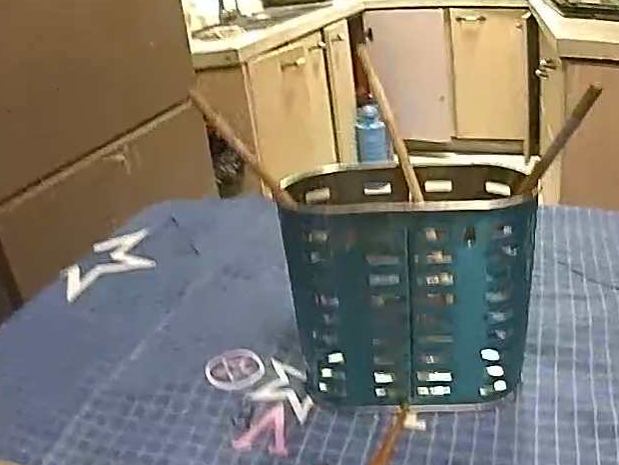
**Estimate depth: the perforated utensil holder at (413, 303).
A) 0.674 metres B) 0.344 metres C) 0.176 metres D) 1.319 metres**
B

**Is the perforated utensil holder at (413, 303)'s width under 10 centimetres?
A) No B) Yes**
A

